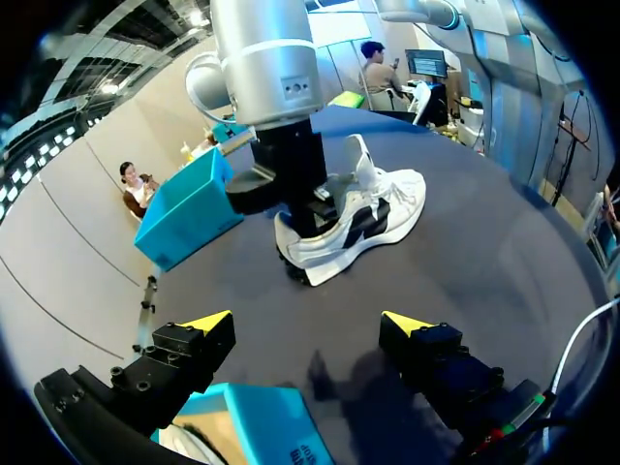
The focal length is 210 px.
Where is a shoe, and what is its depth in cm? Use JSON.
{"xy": [380, 203], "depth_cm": 29.2}
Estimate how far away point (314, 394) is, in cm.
21.2
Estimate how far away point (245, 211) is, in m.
0.20
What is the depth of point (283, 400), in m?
0.17
